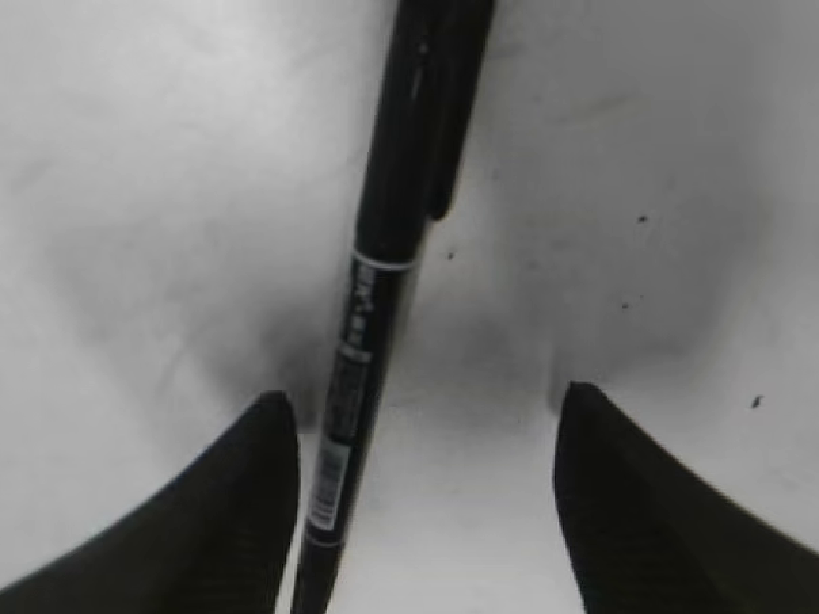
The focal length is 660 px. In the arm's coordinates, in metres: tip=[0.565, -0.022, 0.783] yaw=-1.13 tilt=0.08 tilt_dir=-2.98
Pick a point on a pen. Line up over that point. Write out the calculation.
Pen: pixel (387, 312)
Going straight down, the gripper lands at: (430, 405)
Gap right in the picture ≈ -0.007 m
Gap up in the picture ≈ 0.025 m
Picture right, in the arm's axes = (cos(yaw), sin(yaw)) = (cos(-1.13), sin(-1.13)) = (0.427, -0.904)
Picture up, in the arm's axes = (-sin(yaw), cos(yaw)) = (0.904, 0.427)
Move = gap right × picture right + gap up × picture up = -0.007 × (0.427, -0.904) + 0.025 × (0.904, 0.427) = (0.020, 0.017) m
Goal = tip + move = (0.565, -0.022) + (0.020, 0.017) = (0.585, -0.005) m
Length of the move = √(0.020² + 0.017²) = 0.026 m
Lined up before moving (within 0.02 m)? 0.026 ≥ 0.02, so no
